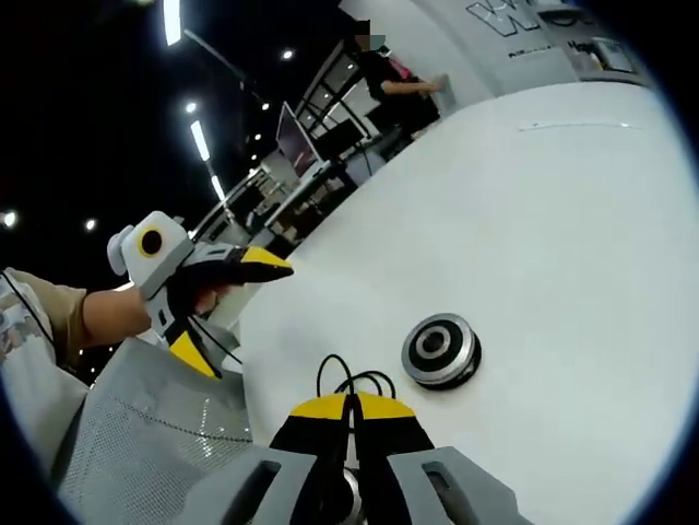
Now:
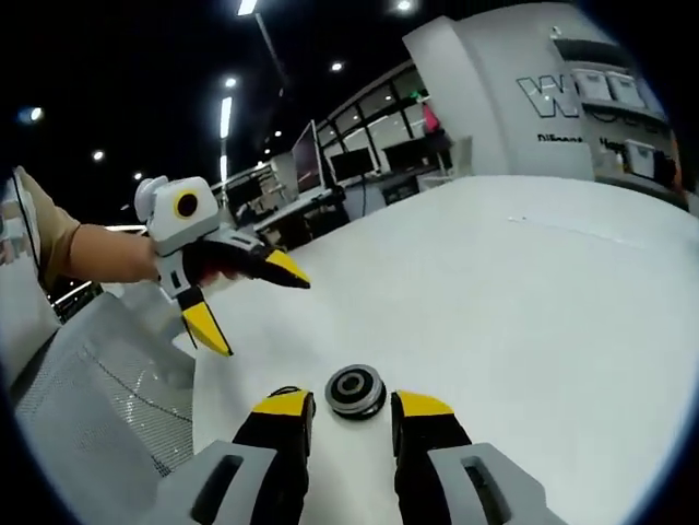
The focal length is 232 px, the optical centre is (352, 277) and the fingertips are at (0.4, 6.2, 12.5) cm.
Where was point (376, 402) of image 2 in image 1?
[472, 360]
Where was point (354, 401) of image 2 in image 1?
[441, 366]
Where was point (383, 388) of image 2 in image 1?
[477, 340]
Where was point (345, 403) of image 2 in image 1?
[430, 370]
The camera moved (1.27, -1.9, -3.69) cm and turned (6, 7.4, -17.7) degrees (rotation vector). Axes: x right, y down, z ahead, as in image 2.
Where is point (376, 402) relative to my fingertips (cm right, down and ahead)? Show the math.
Same point in image 1: (472, 360)
Lens distortion: too large to triangulate
Depth by eye ≈ 14.1 cm
Right of the camera ≈ 1.7 cm
Down from the camera ≈ 8.6 cm
From the fingertips = (right, down, depth) - fingertips = (1.7, 8.6, 14.1) - (0.4, 6.2, 12.5) = (1.3, 2.4, 1.6) cm
Between the fingers? no
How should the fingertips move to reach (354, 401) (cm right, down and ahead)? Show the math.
Same point in image 1: (441, 366)
Lens distortion: too large to triangulate
Depth by eye ≈ 13.9 cm
Right of the camera ≈ 0.1 cm
Down from the camera ≈ 8.3 cm
From the fingertips = (right, down, depth) - fingertips = (0.1, 8.3, 13.9) - (0.4, 6.2, 12.5) = (-0.3, 2.1, 1.4) cm
Between the fingers? no
